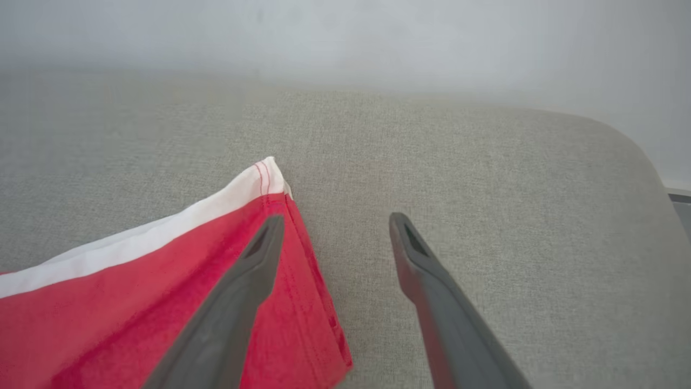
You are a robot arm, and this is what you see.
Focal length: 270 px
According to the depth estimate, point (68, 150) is 10 in from the camera.
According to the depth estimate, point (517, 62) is 15 in from the camera.
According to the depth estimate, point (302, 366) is 7 in from the camera.
